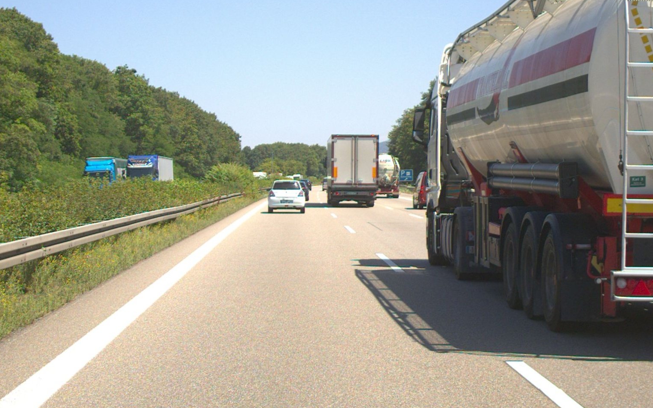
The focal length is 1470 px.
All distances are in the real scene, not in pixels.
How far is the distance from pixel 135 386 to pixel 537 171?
266 inches

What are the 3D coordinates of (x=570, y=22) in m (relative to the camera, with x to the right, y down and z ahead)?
(2.57, -1.90, 15.55)

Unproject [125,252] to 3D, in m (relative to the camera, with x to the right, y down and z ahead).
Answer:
(-3.41, 0.82, 24.92)

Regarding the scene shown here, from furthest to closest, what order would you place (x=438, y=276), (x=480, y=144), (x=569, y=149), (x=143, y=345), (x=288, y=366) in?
(x=438, y=276)
(x=480, y=144)
(x=569, y=149)
(x=143, y=345)
(x=288, y=366)

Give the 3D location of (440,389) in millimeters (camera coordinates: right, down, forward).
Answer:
(825, 1341, 10730)

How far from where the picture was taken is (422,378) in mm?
11419

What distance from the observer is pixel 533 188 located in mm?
16702

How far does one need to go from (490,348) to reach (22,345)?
4273 mm

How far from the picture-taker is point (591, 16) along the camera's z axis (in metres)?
13.8

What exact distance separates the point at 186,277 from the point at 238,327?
7.68 m

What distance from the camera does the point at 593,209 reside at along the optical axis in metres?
15.9

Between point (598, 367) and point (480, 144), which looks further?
point (480, 144)

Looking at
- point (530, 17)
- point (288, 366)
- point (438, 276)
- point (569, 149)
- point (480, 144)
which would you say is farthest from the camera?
point (438, 276)

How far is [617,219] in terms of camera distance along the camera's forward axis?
48.4ft

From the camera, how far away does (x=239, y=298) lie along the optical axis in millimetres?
18685

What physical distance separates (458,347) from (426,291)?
6669 mm

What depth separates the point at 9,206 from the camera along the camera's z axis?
21.4 metres

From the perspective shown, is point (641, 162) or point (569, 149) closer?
point (641, 162)

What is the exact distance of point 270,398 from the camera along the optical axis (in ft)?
33.7

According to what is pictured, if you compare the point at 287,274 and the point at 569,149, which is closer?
the point at 569,149

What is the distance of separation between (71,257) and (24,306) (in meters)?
7.12

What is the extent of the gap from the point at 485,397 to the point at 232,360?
8.90ft

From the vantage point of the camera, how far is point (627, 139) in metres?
12.2
